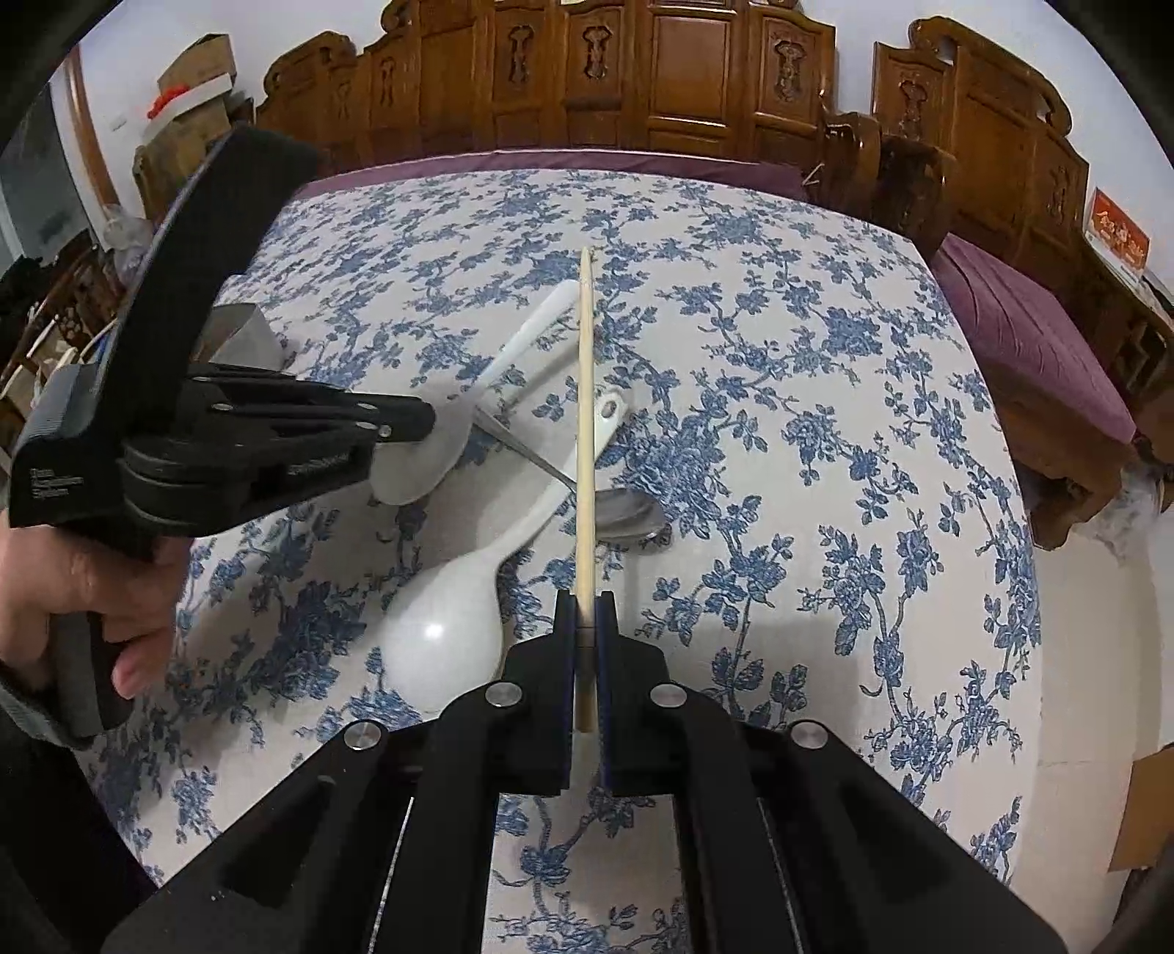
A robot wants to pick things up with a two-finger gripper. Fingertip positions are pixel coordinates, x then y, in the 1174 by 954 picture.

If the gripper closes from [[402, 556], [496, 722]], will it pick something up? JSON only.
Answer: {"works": true}

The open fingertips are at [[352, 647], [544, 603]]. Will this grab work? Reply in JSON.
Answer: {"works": true}

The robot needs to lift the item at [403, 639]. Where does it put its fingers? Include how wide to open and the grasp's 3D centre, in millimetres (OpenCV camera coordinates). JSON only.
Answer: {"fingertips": [[426, 558], [512, 688]], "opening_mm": 69, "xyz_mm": [-48, 50, 172]}

